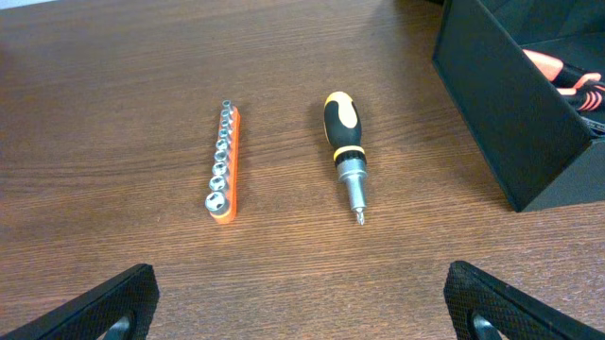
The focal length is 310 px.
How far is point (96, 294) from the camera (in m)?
0.071
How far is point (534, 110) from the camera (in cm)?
18.5
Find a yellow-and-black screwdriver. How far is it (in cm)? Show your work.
Location: (341, 117)
Opposite edges: (334, 161), (364, 155)
Span in pixels = sqrt((364 - 334)**2 + (161 - 155)**2) = 31 px
Real span ~ 2.4 cm
Depth = focal length * real span / span in pixels = 310 * 2.4 / 31 = 24.0 cm
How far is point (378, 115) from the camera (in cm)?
28.4
